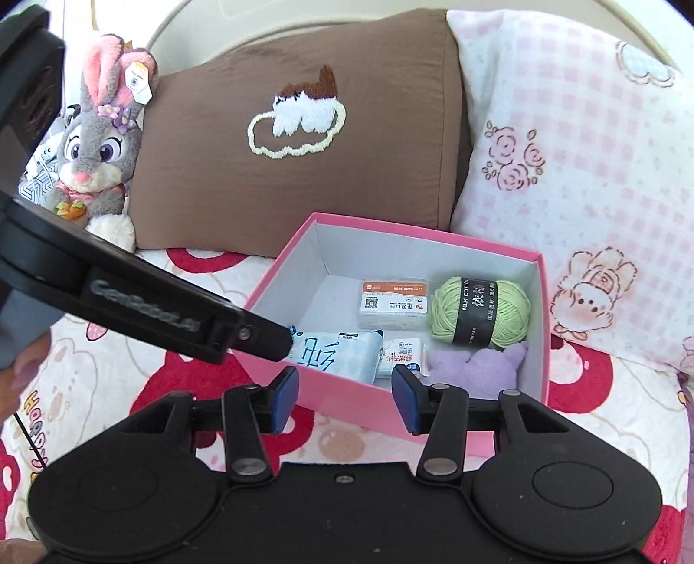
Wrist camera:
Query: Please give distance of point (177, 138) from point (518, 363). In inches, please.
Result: Approximately 24.0 in.
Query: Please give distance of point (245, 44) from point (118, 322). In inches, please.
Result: Approximately 23.5 in.
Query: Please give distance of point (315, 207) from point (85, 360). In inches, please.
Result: Approximately 17.4 in.
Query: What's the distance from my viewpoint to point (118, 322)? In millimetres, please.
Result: Approximately 71 mm.
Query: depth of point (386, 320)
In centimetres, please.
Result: Approximately 38.6 cm.
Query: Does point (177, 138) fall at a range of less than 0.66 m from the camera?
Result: Yes.
